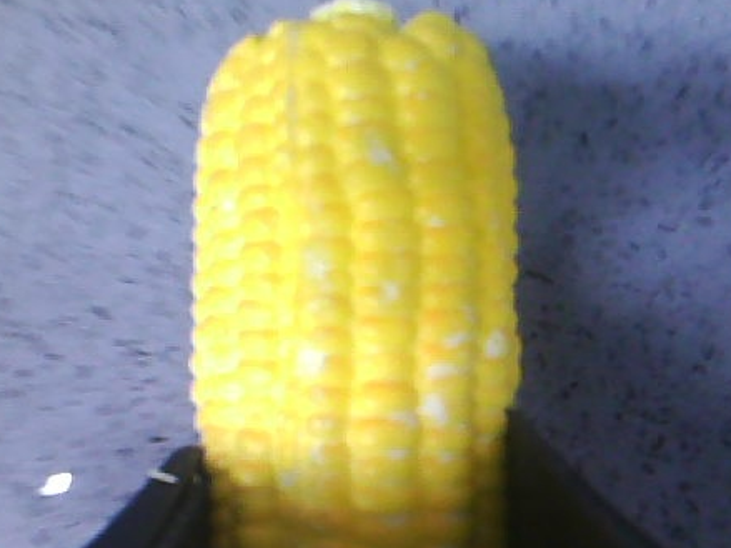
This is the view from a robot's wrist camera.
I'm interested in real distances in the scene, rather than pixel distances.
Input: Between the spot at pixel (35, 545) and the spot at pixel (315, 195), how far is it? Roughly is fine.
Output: 12 cm
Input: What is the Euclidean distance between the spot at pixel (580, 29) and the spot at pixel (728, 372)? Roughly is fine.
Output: 8 cm
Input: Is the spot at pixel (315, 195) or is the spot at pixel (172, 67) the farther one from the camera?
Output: the spot at pixel (172, 67)
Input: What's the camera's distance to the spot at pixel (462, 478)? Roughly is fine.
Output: 10 cm
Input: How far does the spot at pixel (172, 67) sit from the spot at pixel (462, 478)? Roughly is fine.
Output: 13 cm
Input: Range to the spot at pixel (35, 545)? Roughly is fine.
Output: 18 cm
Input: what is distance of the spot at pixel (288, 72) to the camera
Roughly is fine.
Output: 11 cm
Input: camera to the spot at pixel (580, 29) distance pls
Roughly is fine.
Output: 19 cm
